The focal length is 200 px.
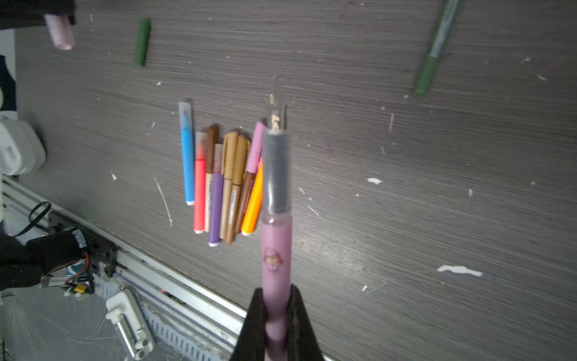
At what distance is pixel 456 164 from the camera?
0.618 feet

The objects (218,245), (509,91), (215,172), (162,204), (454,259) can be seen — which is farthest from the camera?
(162,204)

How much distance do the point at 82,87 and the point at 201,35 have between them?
26.5 centimetres

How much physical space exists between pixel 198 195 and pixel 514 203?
334 mm

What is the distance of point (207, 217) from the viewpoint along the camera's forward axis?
0.925 feet

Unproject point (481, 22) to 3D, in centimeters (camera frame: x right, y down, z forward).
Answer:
(17.3, -12.6, 17.0)

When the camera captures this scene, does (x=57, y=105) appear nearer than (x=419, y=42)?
No

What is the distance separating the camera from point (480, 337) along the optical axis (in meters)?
0.20

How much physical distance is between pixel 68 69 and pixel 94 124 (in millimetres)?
113

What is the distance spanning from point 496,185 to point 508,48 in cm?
10.7

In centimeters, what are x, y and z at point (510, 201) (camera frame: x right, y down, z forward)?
(20.7, 1.6, 17.8)

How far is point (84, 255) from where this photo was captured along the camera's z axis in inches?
15.10

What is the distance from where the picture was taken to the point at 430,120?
191mm

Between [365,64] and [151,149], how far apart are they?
315 millimetres

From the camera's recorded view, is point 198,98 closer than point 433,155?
No

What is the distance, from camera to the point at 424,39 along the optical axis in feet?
0.61

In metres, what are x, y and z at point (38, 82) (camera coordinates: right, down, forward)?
(-0.477, -0.189, 0.404)

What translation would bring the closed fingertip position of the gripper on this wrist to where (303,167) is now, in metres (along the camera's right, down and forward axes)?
(0.033, -0.067, 0.145)

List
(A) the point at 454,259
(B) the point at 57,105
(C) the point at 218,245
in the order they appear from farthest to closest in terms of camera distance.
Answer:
(B) the point at 57,105, (C) the point at 218,245, (A) the point at 454,259

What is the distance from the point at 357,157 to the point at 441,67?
10.2 cm

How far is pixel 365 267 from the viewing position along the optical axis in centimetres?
22.6

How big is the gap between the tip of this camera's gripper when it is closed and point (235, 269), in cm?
21.1

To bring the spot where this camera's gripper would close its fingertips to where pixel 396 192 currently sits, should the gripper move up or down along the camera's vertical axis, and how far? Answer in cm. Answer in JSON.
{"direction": "up", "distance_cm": 4.0}

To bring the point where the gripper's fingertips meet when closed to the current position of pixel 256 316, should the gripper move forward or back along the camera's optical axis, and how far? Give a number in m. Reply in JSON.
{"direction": "back", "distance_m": 0.020}

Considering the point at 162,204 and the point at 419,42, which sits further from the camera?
the point at 162,204

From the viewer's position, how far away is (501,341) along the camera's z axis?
0.626ft

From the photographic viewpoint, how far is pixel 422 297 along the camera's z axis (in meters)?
0.21
